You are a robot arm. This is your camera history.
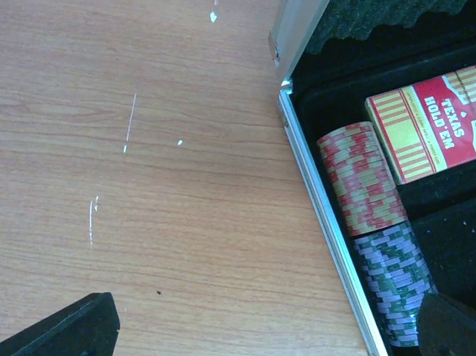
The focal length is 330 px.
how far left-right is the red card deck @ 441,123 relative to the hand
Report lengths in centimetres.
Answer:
Right by 12.2 centimetres.
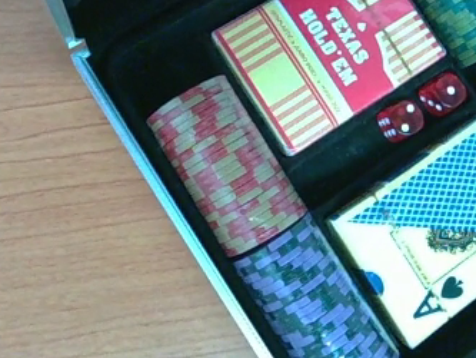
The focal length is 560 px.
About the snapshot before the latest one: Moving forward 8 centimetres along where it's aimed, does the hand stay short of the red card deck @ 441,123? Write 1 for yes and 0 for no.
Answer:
1
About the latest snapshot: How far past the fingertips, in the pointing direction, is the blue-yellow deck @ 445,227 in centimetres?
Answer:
13.3 centimetres.
